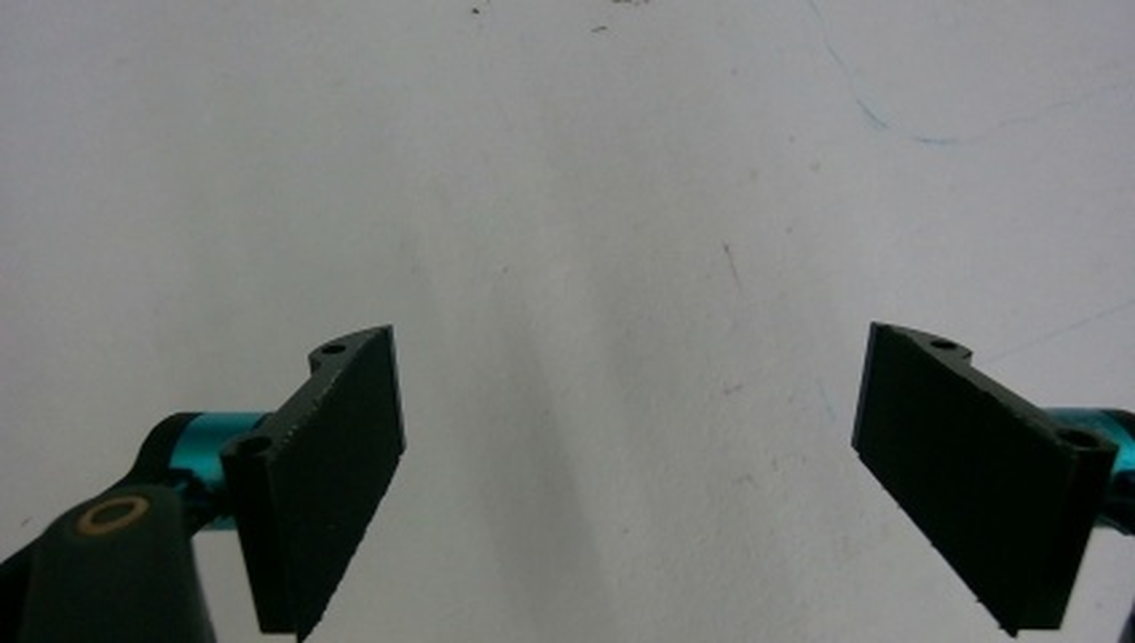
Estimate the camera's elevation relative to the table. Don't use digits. seven inches
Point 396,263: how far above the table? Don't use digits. zero inches
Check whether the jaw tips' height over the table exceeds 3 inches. no
